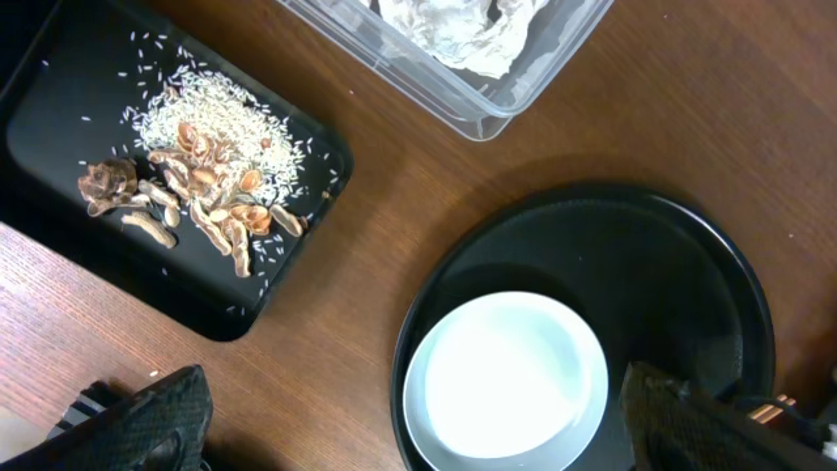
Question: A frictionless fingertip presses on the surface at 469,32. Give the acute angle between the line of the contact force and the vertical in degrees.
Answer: 9 degrees.

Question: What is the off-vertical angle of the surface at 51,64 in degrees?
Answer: 89 degrees.

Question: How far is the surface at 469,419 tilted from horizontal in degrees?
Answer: 2 degrees.

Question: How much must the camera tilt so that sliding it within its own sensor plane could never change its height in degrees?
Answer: 8 degrees.

